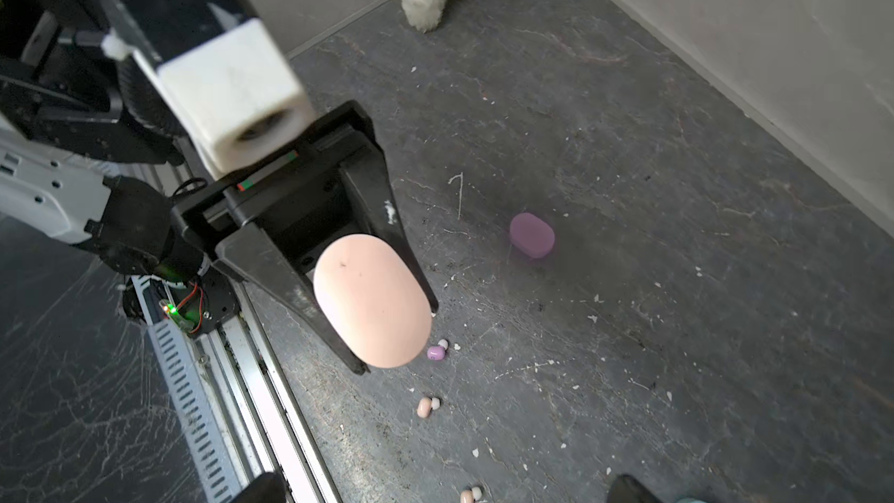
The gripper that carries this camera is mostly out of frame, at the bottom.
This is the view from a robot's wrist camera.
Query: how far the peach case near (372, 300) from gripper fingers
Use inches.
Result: From the end effector fingertips to the peach case near (372, 300) it is 3.3in.
